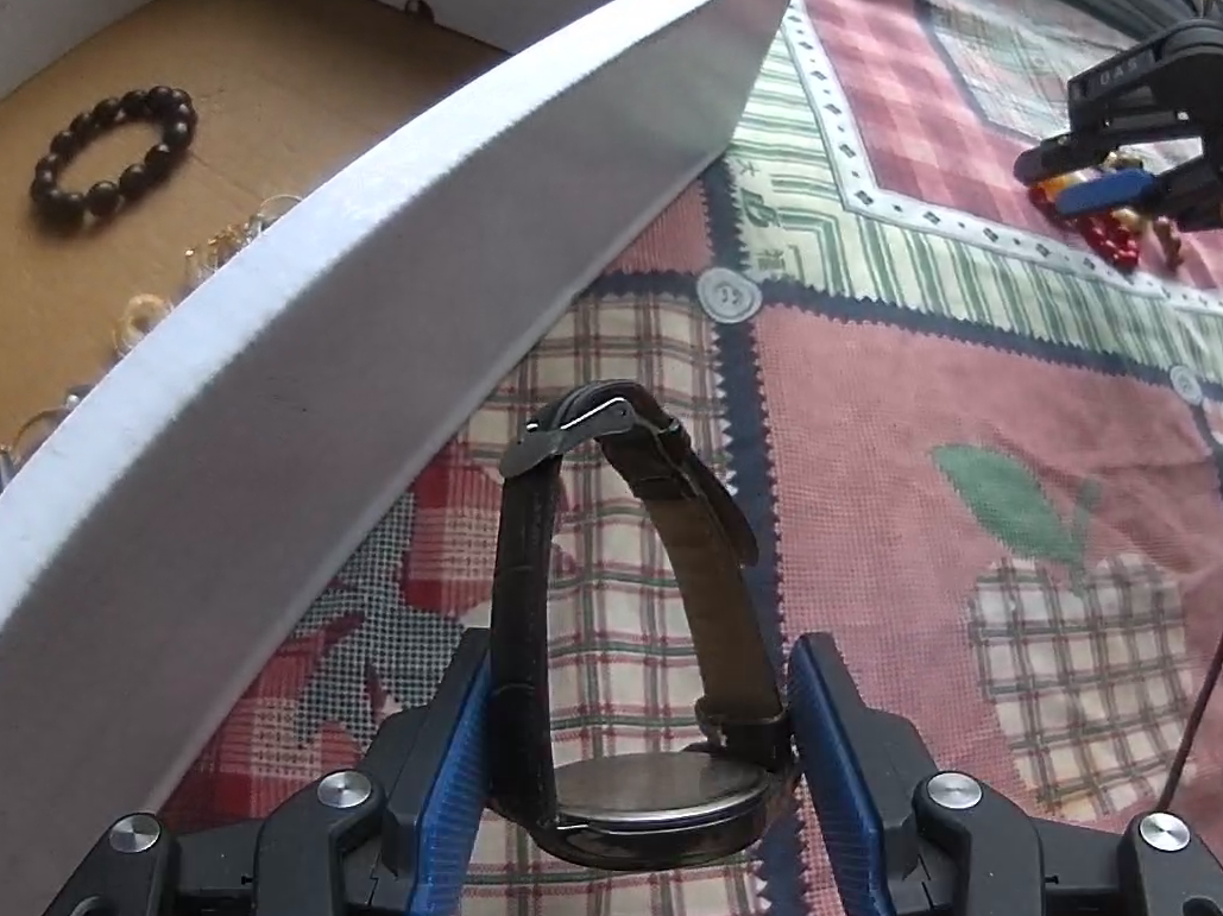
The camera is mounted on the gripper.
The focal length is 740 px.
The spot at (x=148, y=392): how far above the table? Its height is 0.097 m.
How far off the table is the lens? The camera is at 0.180 m.
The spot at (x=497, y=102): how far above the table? It's 0.098 m up.
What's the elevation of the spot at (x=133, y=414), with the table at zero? Its height is 0.097 m.
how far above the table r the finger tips The drop is 0.051 m.
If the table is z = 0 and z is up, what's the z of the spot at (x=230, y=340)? It's 0.097 m up.
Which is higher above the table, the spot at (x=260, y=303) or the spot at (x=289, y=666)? The spot at (x=260, y=303) is higher.
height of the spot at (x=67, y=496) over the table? Its height is 0.097 m.
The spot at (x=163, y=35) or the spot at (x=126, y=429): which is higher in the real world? The spot at (x=126, y=429) is higher.
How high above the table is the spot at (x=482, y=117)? It's 0.097 m up.
